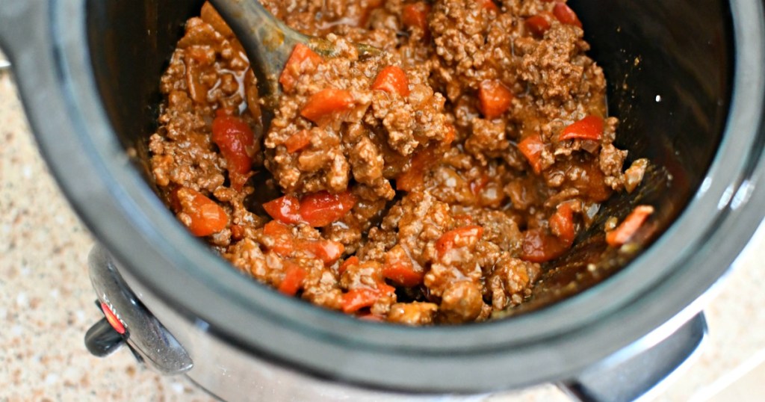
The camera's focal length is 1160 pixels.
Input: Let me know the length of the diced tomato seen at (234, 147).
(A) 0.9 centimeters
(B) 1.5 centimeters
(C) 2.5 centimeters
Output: (C) 2.5 centimeters
